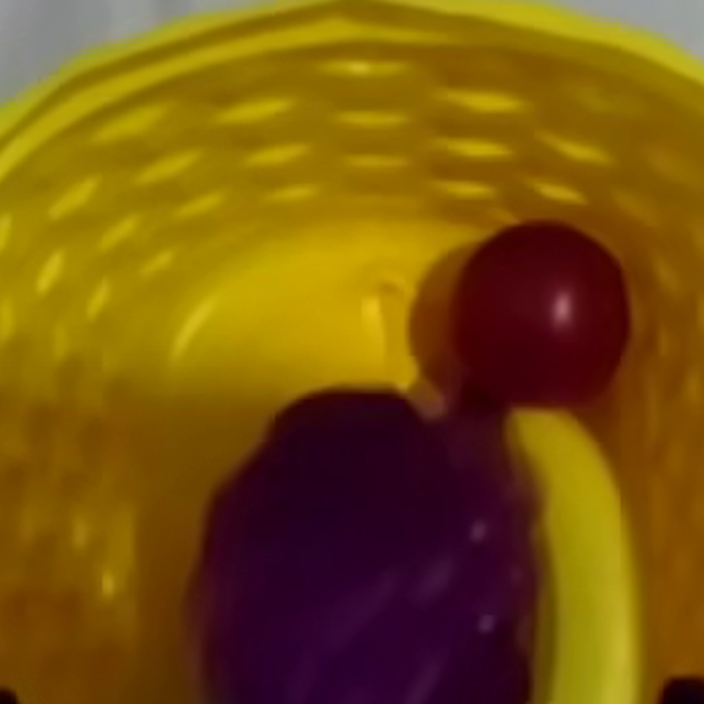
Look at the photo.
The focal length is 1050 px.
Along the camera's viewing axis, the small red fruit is 26.2 cm out.
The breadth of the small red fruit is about 4.6 cm.
